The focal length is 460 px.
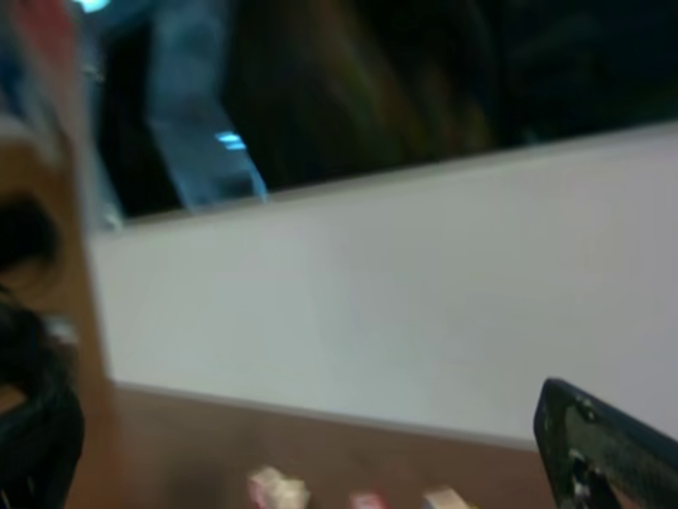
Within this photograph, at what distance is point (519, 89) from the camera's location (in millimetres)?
597

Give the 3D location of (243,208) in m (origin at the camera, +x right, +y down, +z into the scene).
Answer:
(-0.172, -0.082, 0.813)

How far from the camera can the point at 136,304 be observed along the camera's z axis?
100.1 cm

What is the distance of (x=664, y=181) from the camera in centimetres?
52.2

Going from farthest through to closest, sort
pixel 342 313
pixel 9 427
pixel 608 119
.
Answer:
pixel 342 313, pixel 608 119, pixel 9 427

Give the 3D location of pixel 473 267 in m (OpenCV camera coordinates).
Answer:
(0.178, 0.018, 0.627)

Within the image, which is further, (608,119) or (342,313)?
(342,313)

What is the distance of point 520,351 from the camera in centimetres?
61.1

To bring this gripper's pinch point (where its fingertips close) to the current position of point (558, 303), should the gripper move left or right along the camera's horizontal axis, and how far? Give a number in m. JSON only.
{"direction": "right", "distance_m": 0.275}

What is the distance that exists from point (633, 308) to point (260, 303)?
0.55 meters

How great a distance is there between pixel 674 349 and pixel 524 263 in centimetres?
17.6

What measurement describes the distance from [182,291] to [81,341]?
1.189 feet

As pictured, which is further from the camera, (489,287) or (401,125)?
(401,125)

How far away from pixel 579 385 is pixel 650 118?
0.32 m

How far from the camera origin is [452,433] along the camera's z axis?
2.187 feet

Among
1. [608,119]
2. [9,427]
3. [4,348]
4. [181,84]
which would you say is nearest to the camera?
[9,427]

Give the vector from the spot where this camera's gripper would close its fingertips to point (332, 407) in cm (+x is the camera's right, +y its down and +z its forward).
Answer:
(-0.4, 22.0, 66.8)

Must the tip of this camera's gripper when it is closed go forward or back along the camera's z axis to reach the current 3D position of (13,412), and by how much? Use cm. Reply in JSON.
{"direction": "back", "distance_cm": 2.2}

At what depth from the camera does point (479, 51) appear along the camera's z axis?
614 mm

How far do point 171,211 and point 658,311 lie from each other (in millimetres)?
828

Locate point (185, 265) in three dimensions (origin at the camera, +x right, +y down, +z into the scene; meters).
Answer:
(-0.311, 0.021, 0.903)

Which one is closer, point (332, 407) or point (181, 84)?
point (332, 407)

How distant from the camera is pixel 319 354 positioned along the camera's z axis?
763 millimetres

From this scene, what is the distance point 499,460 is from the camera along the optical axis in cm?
58.7

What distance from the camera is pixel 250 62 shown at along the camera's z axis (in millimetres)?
795

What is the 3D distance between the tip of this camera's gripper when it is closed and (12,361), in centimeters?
36.7

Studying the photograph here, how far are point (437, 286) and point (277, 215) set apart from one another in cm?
29.2
